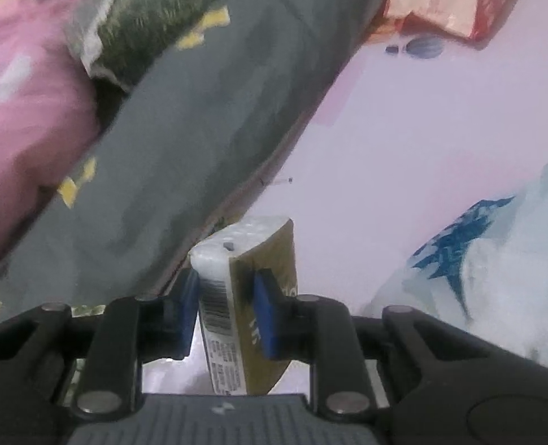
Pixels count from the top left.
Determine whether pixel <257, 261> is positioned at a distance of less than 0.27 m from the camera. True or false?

true

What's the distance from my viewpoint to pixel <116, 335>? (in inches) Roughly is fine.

3 in from the camera.

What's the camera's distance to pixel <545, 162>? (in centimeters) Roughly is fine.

It's roughly 27 cm from the lens.

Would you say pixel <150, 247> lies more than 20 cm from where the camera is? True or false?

true

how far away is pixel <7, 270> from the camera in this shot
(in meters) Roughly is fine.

About 0.40 m from the camera.

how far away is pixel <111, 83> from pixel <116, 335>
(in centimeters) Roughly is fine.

Roughly 51 cm.

